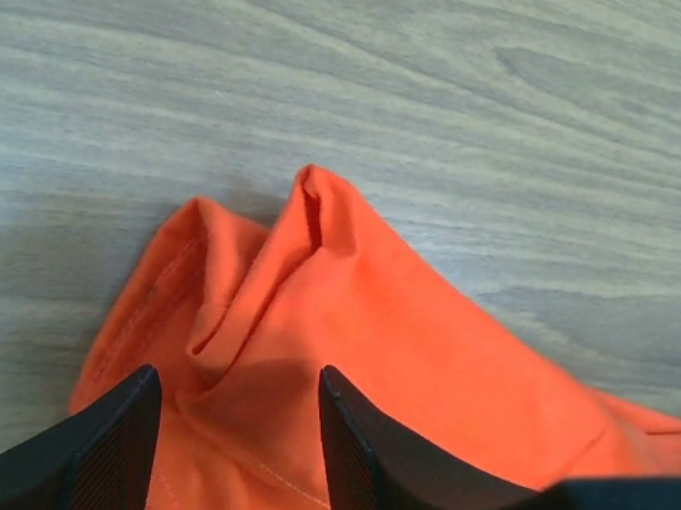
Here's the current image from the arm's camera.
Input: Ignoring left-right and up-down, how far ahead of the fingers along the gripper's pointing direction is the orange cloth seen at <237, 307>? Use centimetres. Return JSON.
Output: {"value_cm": 1.1}
